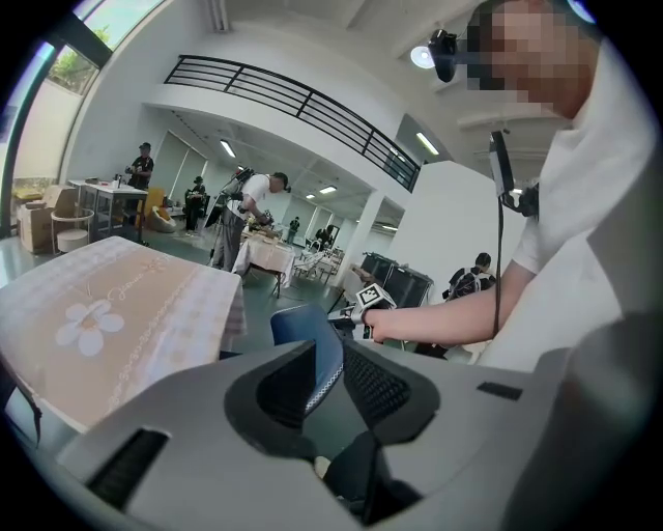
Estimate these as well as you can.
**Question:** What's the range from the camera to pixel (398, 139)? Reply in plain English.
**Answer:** Its depth is about 4.0 meters.

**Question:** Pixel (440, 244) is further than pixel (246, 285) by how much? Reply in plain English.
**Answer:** Around 0.5 meters deeper.

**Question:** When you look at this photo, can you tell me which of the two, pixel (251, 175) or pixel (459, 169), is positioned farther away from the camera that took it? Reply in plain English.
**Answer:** Pixel (459, 169), by depth.

